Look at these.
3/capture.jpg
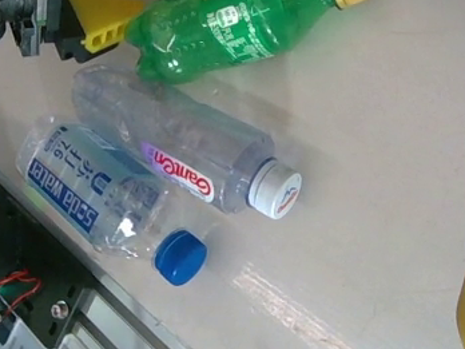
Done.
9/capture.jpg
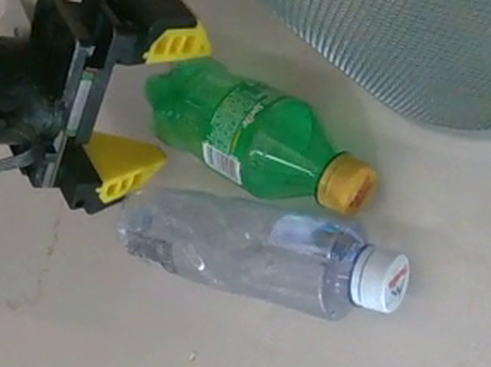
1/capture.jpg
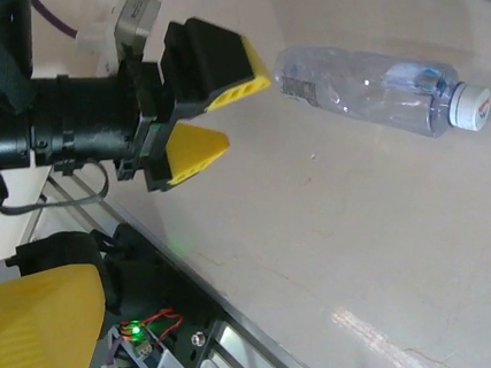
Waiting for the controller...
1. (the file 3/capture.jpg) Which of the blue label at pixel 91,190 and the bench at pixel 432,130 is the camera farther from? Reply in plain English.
That would be the blue label.
